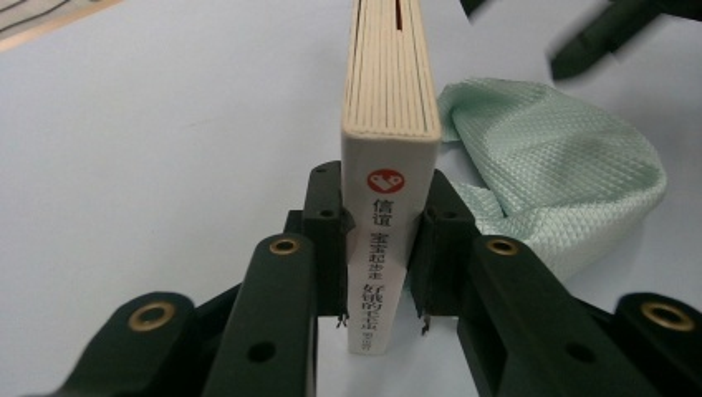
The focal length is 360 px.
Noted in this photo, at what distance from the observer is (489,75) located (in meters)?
0.285

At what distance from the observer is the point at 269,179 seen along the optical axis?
0.218 metres

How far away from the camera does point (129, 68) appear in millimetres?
285

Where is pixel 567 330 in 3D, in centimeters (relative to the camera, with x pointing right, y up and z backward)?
(3.3, -2.0, -5.5)

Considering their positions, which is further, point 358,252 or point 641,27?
point 641,27

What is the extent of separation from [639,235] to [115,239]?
286 millimetres

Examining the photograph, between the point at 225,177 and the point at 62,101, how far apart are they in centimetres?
15.2

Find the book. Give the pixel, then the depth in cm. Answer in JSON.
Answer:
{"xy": [389, 124], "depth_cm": 7.0}

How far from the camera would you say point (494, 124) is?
8.75 inches

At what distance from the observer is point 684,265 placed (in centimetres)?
18.6

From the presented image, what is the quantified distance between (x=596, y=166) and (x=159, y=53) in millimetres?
326

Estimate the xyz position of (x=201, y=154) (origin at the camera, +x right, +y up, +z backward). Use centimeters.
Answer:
(-9.6, 2.8, -22.9)

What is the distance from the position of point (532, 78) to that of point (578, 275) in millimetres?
171

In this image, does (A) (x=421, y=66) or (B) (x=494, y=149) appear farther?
(B) (x=494, y=149)

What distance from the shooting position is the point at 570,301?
0.061 m

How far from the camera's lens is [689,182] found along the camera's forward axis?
8.69 inches

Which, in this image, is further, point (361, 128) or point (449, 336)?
point (449, 336)

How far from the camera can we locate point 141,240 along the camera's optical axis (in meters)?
0.191
